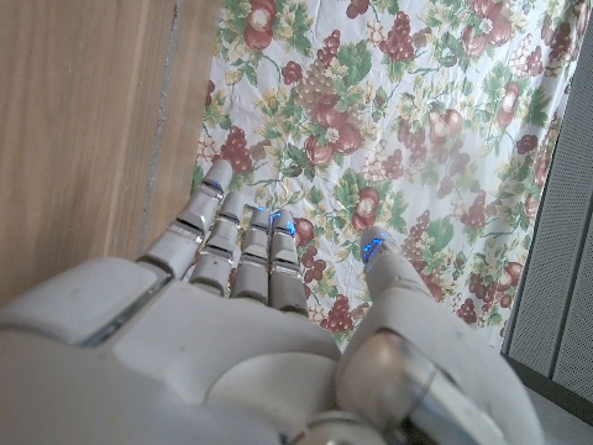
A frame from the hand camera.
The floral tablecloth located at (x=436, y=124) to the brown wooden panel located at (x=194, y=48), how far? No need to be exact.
0.53 m
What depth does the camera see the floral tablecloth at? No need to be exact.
0.64 m
